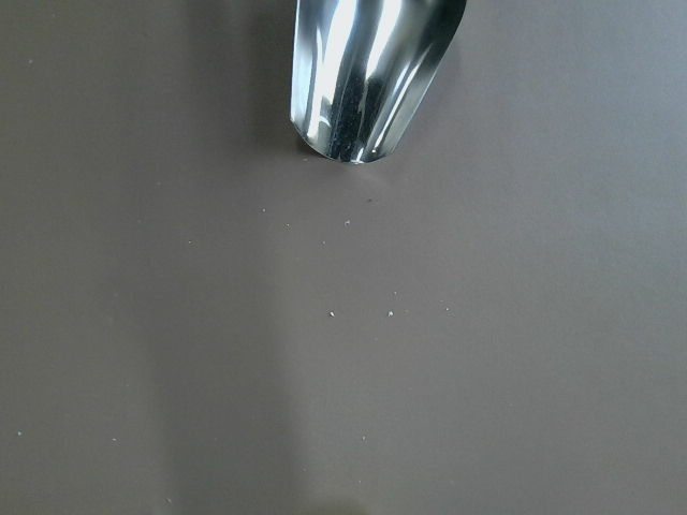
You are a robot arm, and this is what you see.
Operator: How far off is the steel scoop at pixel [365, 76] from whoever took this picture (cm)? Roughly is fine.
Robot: 30 centimetres
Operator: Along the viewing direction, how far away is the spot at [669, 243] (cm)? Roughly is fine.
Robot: 33 centimetres
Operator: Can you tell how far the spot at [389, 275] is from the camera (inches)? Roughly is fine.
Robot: 13 inches
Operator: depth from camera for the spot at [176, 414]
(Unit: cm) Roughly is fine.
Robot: 34 centimetres
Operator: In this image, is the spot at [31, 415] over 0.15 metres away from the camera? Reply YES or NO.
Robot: YES
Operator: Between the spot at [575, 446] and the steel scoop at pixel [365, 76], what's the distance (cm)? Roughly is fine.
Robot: 28 centimetres
